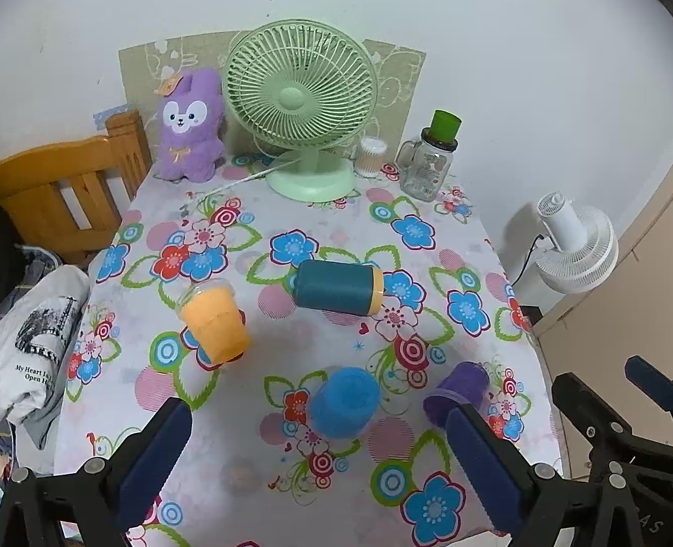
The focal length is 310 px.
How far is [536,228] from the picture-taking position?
904mm

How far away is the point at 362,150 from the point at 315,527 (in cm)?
63.4

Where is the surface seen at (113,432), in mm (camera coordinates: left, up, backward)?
(268, -183, -260)

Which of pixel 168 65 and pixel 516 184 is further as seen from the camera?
pixel 516 184

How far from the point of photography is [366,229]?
532 mm

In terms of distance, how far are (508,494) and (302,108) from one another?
0.43m

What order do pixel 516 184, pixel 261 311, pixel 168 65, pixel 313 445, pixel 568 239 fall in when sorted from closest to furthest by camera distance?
1. pixel 313 445
2. pixel 261 311
3. pixel 168 65
4. pixel 568 239
5. pixel 516 184

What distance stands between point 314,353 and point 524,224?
0.88 m

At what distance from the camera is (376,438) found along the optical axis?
319 millimetres

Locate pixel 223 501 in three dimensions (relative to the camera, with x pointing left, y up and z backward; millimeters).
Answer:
(119, -239, -245)

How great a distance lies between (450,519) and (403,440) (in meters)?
0.12

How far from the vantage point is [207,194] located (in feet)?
1.74

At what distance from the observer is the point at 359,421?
0.26 m

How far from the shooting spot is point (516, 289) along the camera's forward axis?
124.1 centimetres

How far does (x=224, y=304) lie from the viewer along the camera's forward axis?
0.33 metres

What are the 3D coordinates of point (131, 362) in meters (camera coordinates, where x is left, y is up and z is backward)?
(0.264, -0.108, -0.322)

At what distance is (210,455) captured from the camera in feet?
0.90

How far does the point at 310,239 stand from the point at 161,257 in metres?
0.24

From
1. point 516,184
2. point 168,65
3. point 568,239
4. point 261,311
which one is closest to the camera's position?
point 261,311

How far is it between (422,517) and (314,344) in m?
0.26

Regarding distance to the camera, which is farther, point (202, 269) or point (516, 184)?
point (516, 184)

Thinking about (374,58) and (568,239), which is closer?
(374,58)

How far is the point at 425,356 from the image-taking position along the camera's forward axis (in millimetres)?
396
